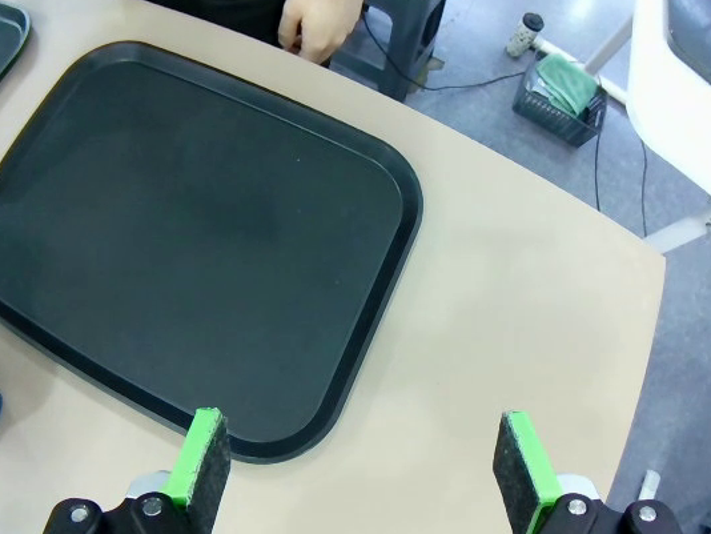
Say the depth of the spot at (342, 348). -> The depth is 13.5 in.
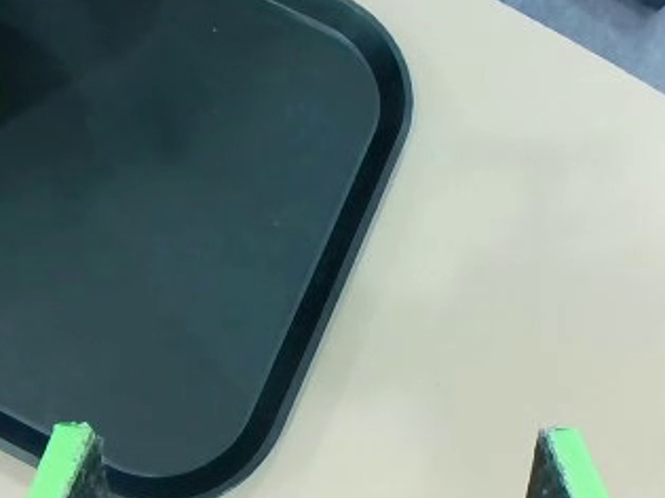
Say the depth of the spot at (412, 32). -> The depth is 15.5 in.
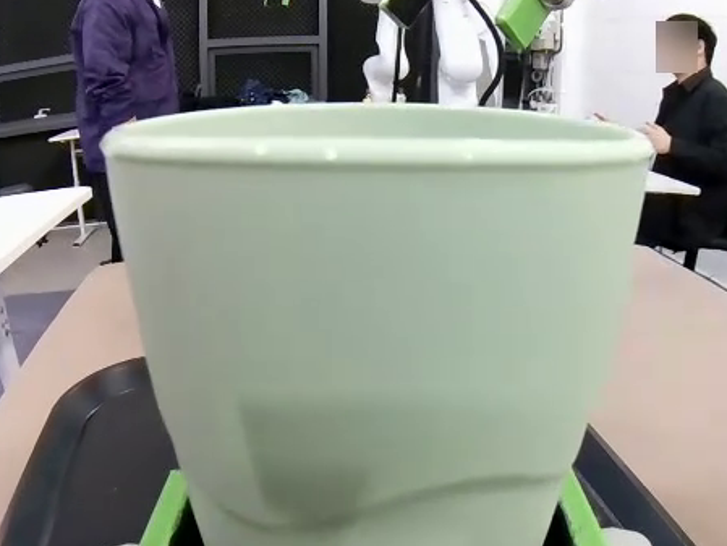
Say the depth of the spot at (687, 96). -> The depth is 76.4 in.
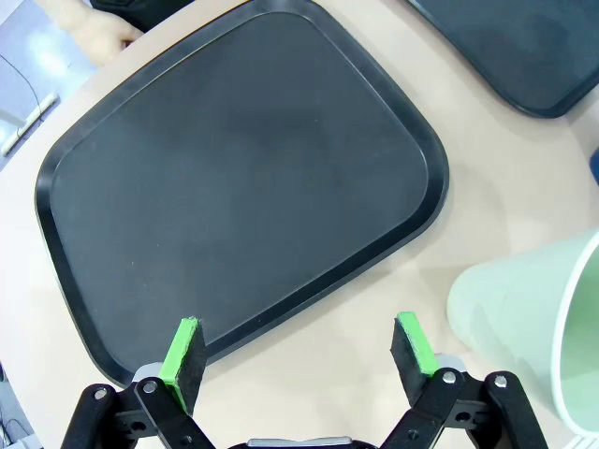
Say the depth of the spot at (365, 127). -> The depth is 10.2 in.
